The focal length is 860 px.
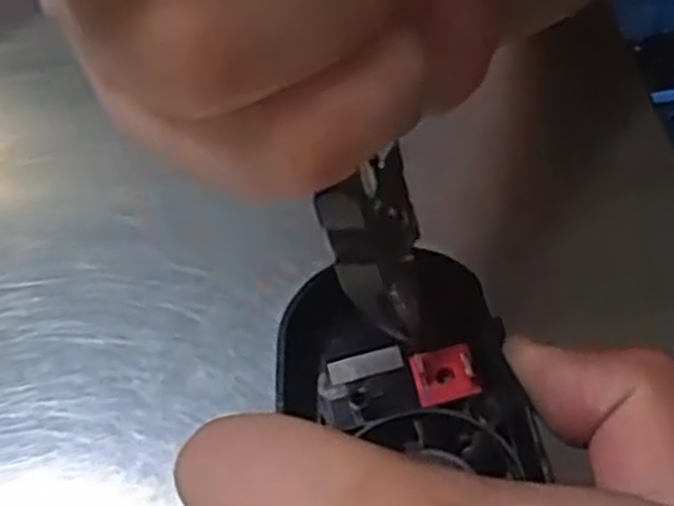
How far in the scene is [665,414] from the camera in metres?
0.147

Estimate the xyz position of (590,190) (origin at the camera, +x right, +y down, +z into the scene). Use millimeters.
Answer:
(87, -21, 285)

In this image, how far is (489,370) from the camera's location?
0.583 feet

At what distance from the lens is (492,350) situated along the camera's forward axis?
17.7cm

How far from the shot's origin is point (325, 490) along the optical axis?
139 mm

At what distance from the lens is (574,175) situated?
0.288 m

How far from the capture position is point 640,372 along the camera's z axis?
0.151 metres

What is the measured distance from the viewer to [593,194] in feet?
0.934

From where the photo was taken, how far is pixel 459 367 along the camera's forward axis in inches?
7.00

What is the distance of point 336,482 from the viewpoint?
0.139m
